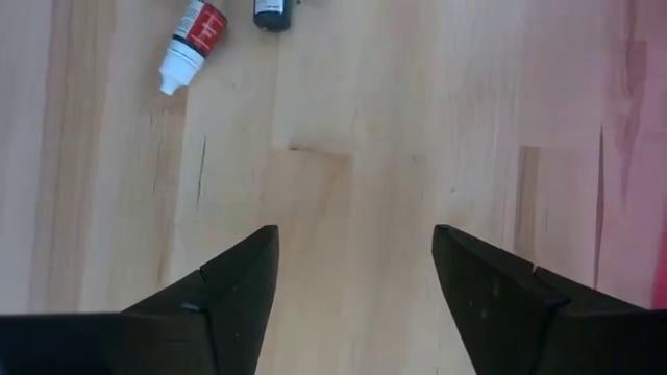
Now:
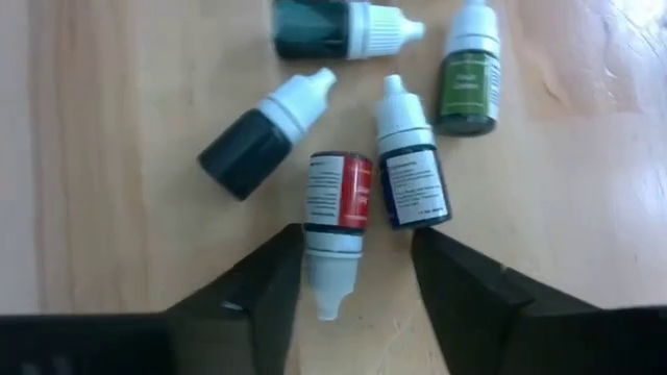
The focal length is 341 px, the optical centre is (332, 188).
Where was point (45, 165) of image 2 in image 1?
out of view
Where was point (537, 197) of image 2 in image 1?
[360, 41]
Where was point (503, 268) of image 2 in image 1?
on the gripper
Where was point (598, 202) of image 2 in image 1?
[400, 53]
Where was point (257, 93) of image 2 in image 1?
out of view
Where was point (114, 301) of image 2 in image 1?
[105, 44]
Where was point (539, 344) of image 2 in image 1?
on the gripper
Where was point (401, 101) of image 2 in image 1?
out of view
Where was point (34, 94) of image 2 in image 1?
out of view
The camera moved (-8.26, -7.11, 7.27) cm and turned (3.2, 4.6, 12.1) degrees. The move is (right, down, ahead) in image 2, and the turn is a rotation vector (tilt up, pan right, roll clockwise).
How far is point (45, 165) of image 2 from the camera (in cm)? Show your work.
Same point in image 1: out of view, so can't triangulate
Depth ≈ 10.0 cm
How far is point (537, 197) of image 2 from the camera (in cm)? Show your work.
Same point in image 1: (360, 41)
Lens distortion: small
Without the rotation = (360, 41) rotated by (-3.2, -4.6, -12.1) degrees = (304, 63)
Parallax in x = 304 - 537 = -233 px
Pixels from centre = 304 - 332 = -28 px
Depth = (focal length · move right - pixels from centre · move ahead) / parallax = (341 · (-8.26) - (-28) · 7.27) / (-233) = (-2816.66 - (-203.56)) / (-233) = -2613.1 / (-233) = 11.2 cm
